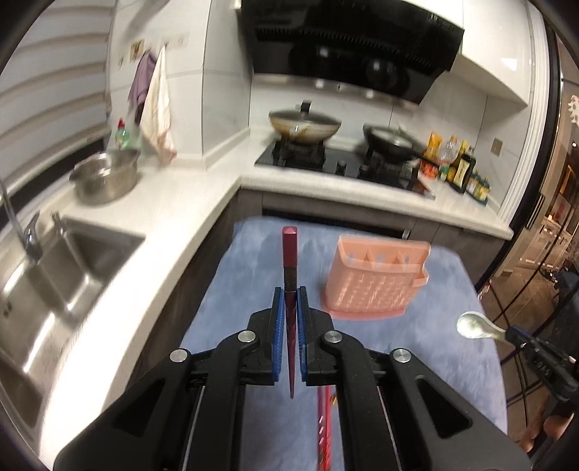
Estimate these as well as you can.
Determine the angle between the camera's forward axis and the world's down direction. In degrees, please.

51

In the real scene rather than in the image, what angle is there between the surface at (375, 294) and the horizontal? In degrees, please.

90

